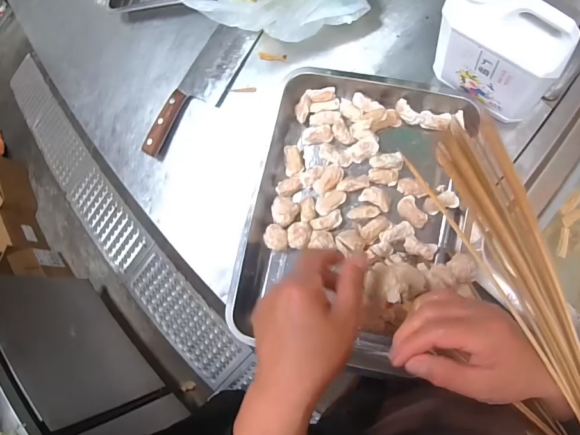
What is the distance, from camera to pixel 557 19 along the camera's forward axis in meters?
0.290

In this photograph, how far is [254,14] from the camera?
20.47 inches

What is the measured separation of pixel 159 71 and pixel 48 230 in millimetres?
1653

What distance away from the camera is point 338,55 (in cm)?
58.9

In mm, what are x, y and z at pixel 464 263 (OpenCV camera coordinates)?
(201, 56, 426)

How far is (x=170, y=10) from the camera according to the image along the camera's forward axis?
69.3cm

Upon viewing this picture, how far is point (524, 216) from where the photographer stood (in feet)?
0.823

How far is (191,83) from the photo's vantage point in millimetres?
644

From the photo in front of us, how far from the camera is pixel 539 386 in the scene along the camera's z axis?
0.227 m

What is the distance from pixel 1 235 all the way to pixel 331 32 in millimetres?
1811

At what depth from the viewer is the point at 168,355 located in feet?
5.293

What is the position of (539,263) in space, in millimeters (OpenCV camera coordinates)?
(176, 35, 241)

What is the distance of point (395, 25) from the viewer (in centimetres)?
56.6

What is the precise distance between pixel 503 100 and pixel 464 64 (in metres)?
0.073

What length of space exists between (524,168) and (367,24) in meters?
0.349

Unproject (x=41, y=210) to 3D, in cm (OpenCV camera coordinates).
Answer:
(-142.6, -2.4, 193.3)
